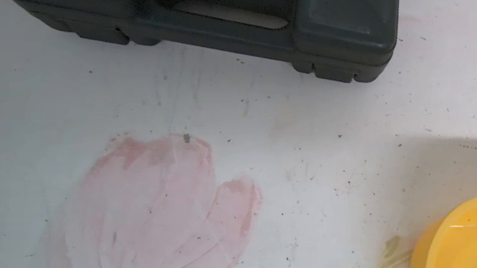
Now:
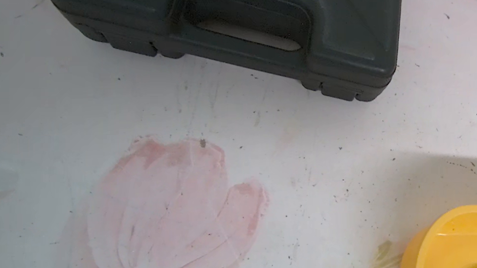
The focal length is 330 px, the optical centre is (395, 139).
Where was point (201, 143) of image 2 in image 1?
[185, 138]
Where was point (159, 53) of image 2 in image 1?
[131, 41]
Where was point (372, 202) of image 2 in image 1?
[377, 194]
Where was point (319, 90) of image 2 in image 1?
[312, 72]
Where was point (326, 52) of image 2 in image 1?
[314, 27]
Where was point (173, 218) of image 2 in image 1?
[158, 222]
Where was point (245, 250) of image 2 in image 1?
[238, 253]
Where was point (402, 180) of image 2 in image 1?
[410, 168]
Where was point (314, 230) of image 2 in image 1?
[314, 228]
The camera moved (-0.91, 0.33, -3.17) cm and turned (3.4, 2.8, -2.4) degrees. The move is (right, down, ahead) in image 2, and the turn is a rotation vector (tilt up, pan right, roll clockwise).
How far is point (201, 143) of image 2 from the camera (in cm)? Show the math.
Same point in image 1: (185, 138)
Lens distortion: small
Corrected for the turn = (185, 138) rotated by (-3.4, -2.8, 2.4) degrees = (161, 148)
Parallax in x = 161 − 201 = -40 px
Pixels from centre = 161 − 395 = -234 px
Depth = (focal length × move right − pixels from centre × move ahead) / parallax = (330 × (-0.91) − (-234) × (-3.17)) / (-40) = (-300.3 − 741.78) / (-40) = -1042.08 / (-40) = 26.1 cm
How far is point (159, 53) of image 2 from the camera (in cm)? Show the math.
Same point in image 1: (131, 41)
Lens distortion: small, but non-square pixels can throw off triangulation
Depth by eye ≈ 25.5 cm
